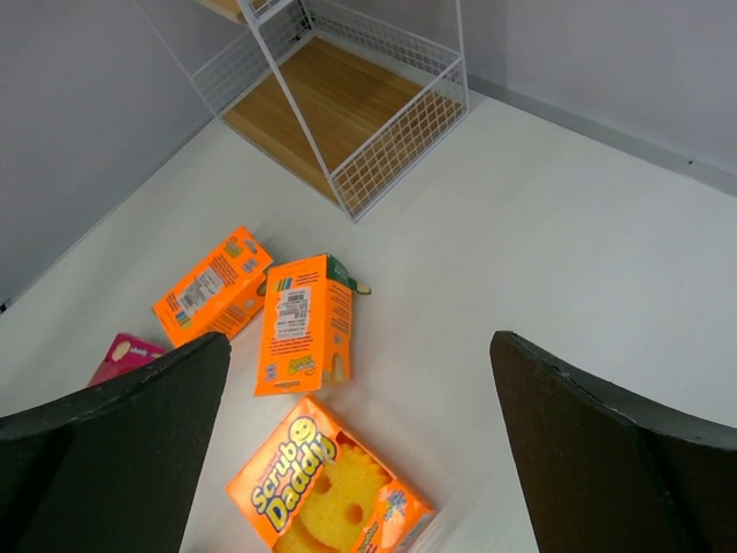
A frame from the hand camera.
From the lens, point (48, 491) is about 2.6 in away.
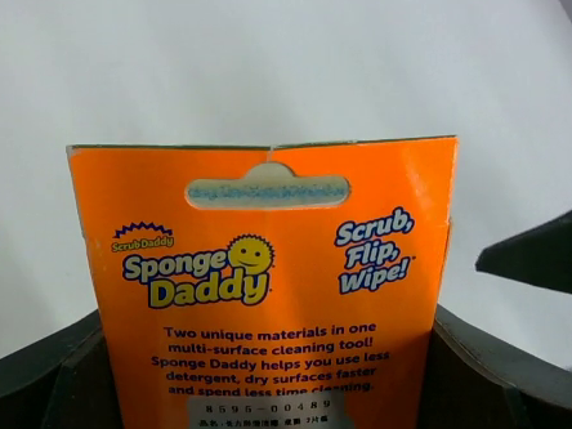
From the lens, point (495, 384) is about 3.0 in away.
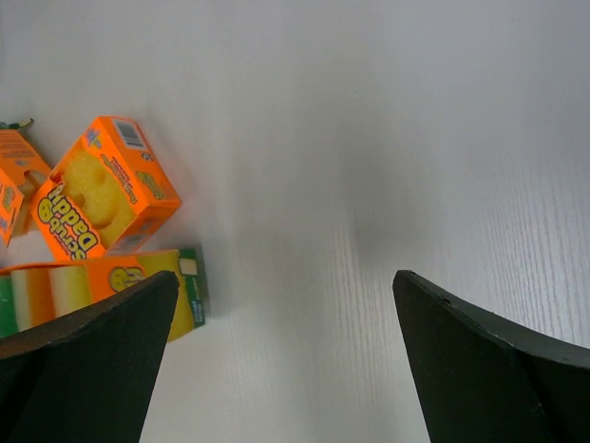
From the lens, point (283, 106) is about 12.3 in away.
